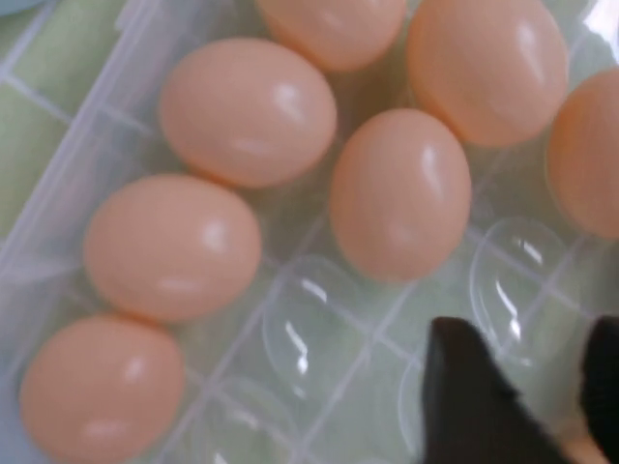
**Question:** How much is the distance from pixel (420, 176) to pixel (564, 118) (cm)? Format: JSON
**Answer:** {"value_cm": 6.0}

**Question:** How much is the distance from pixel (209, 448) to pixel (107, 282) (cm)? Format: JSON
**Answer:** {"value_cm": 8.1}

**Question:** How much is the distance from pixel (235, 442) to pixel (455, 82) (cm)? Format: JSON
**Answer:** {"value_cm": 14.7}

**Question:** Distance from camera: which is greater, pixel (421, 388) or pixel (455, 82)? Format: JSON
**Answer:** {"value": "pixel (421, 388)"}

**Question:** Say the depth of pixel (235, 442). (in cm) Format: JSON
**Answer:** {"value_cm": 21.9}

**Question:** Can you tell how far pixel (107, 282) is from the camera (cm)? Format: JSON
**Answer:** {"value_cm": 17.4}

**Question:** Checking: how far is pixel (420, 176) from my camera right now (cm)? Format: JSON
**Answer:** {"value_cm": 16.5}

